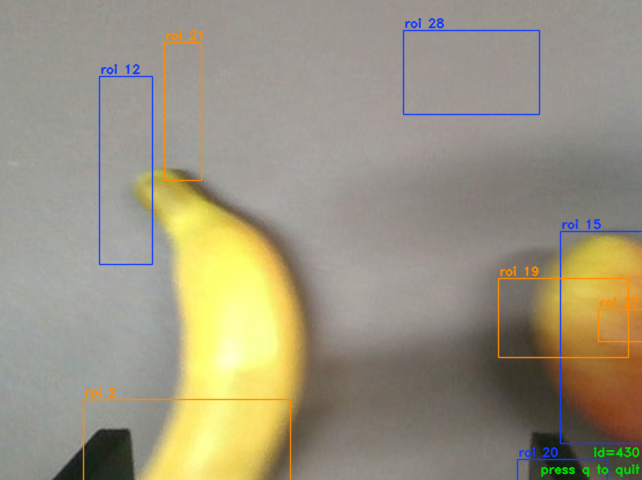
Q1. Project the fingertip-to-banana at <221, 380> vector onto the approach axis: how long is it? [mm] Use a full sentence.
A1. The along-axis distance from the fingertips to the banana at <221, 380> works out to 52 millimetres.

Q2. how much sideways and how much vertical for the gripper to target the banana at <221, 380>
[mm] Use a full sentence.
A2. You point straight at the banana at <221, 380> after moving 39 millimetres left and 4 millimetres up.

